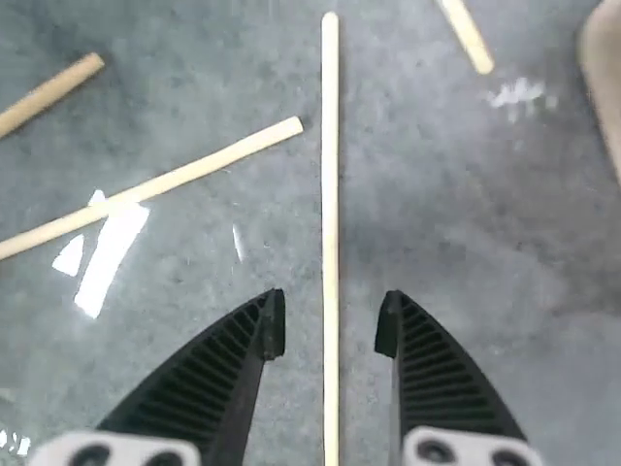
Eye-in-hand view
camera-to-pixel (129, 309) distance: 16.7 centimetres.
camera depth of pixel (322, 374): 17.4 centimetres.
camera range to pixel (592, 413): 18.3 centimetres.
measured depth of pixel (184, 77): 15.4 centimetres.
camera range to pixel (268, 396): 17.5 centimetres.
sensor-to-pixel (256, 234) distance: 16.4 centimetres.
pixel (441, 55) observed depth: 15.7 centimetres.
